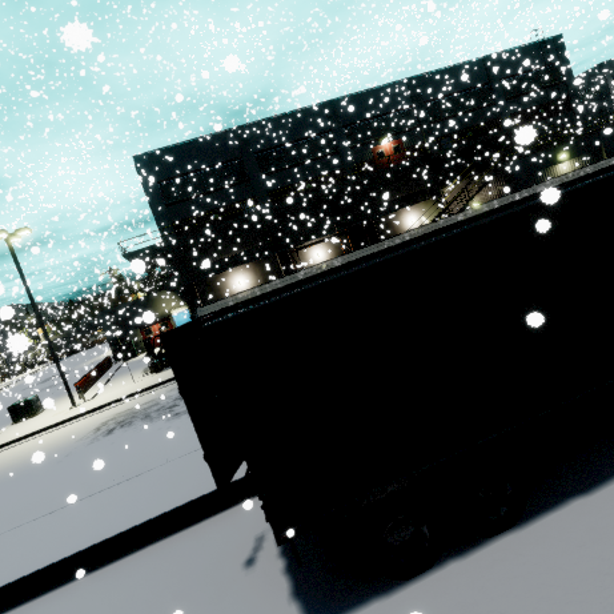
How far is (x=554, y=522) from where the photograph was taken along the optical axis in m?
5.76

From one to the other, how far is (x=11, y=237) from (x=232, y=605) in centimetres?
2332

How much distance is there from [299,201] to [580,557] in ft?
94.8

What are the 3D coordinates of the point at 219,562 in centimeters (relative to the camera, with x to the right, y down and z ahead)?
(-147, 416, 691)

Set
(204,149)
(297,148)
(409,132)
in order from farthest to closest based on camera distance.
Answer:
(409,132) > (297,148) > (204,149)

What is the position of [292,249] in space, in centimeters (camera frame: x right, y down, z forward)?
(-139, -478, 3501)

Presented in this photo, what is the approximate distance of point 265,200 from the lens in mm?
34032

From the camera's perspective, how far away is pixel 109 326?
38.1 m

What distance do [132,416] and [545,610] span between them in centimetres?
1618

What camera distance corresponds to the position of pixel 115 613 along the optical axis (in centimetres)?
645

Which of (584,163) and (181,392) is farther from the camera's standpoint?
(584,163)

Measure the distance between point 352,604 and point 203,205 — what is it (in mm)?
31056

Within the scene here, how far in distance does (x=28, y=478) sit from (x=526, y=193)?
16.3 m

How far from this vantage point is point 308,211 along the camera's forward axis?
116 feet

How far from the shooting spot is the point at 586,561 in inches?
201

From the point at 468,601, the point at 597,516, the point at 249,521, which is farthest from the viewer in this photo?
the point at 249,521

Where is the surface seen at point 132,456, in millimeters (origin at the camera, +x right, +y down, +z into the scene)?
(-5365, 4518, 12615)

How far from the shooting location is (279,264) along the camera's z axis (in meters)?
34.7

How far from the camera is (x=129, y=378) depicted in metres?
26.8

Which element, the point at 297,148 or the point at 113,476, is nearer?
the point at 113,476

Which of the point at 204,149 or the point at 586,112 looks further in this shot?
the point at 586,112

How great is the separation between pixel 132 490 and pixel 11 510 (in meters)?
4.97

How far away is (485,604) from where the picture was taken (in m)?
4.93
